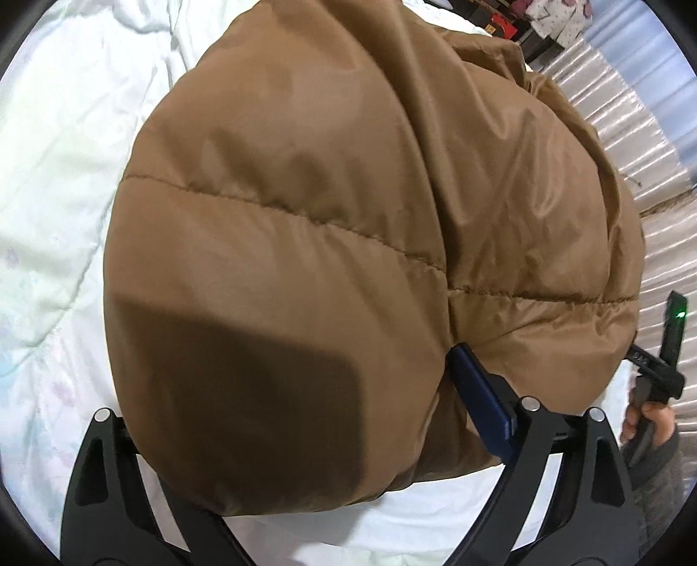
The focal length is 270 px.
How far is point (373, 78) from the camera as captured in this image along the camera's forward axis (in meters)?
0.069

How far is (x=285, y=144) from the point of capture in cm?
6.3

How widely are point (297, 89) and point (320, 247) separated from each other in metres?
0.048

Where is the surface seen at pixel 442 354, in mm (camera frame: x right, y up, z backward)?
(39, -28, -101)

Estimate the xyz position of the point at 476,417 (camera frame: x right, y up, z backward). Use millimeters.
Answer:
(48, -49, -82)

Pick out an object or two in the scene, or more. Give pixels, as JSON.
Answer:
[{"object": "brown puffer jacket", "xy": [349, 209]}, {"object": "bed", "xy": [65, 183]}]

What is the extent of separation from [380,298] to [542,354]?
3.95 inches

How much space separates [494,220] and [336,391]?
0.293 ft

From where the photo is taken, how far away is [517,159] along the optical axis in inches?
3.62

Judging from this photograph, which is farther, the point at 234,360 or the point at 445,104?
the point at 445,104

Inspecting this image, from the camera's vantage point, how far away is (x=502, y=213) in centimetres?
9.8

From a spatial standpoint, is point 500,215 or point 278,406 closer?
point 278,406

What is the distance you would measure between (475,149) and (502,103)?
0.113 ft

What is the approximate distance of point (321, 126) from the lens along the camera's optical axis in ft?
0.214

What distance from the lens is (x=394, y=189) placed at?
3.16 inches

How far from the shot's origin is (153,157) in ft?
0.182

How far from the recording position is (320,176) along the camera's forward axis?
0.227 ft
